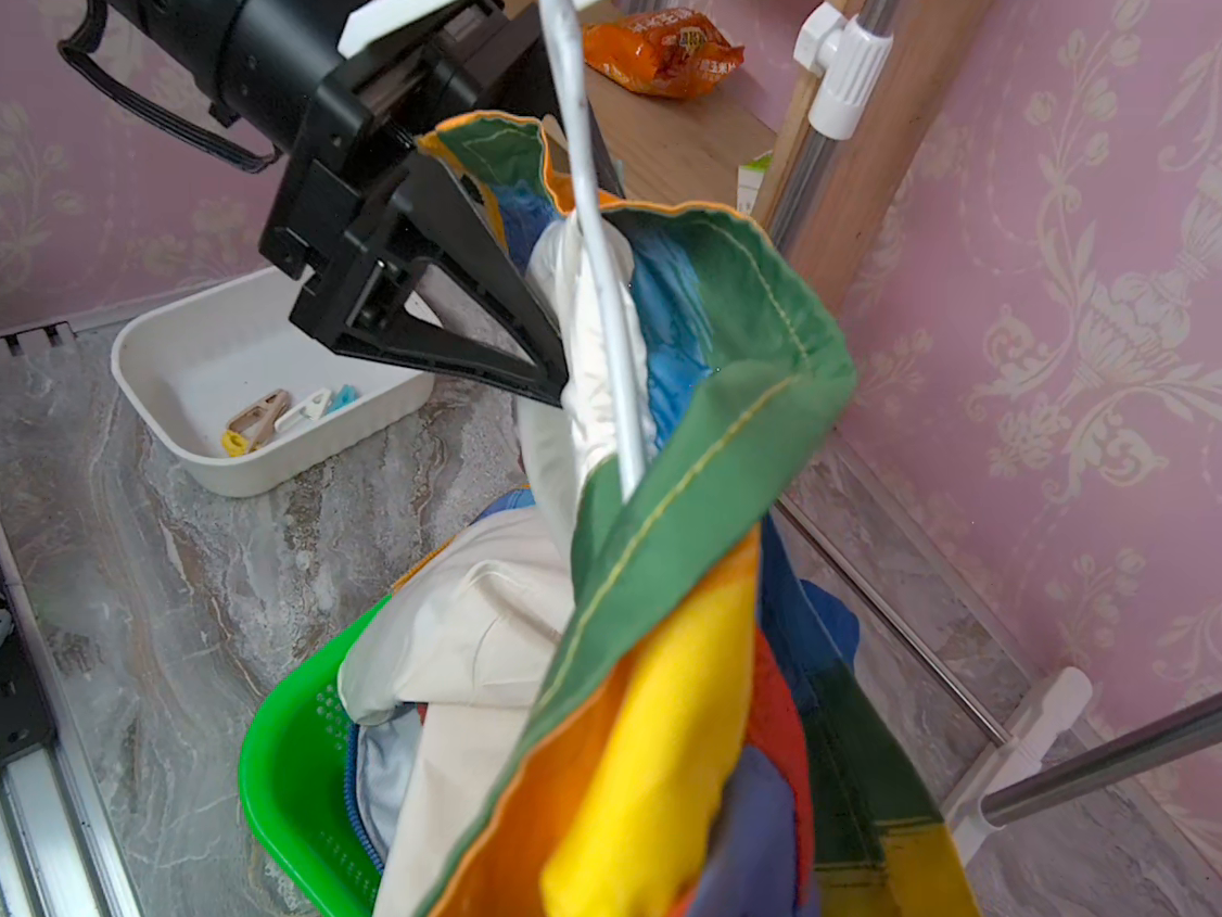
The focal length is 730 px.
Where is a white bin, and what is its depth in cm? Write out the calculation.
Location: (212, 348)
Endpoints: (224, 284), (318, 462)
Span in the image = √((318 - 224)² + (462 - 284)²) = 201 px
Real span ≈ 17.5 cm
Distance from the camera = focal length · real span / span in the image = 730 · 17.5 / 201 = 63.6 cm
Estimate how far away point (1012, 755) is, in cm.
62.2
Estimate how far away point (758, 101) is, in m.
0.773
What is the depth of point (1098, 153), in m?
0.546
